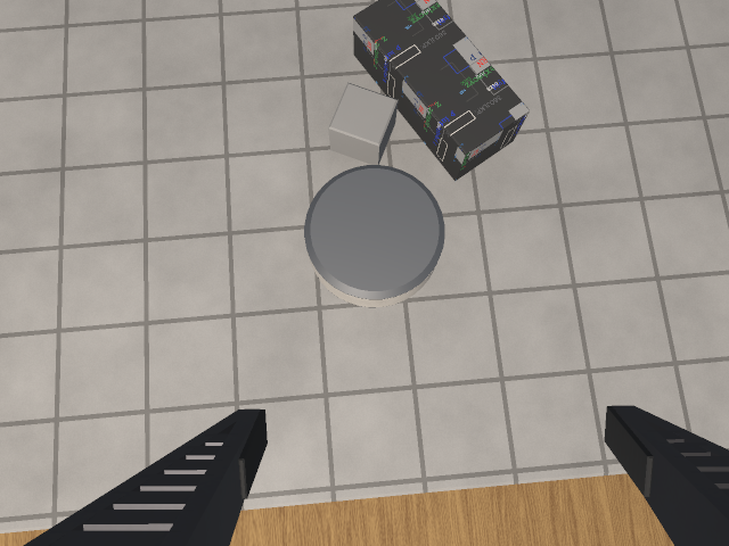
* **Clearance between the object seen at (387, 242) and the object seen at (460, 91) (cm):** 3
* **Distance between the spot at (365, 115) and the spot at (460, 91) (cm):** 6
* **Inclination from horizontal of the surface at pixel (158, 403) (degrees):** 0
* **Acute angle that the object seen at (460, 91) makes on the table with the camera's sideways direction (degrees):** 54
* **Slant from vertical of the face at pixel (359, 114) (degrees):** 90
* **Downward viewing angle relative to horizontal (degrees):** 77
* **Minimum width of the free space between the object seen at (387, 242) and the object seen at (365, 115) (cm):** 1
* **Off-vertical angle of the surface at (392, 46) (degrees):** 90
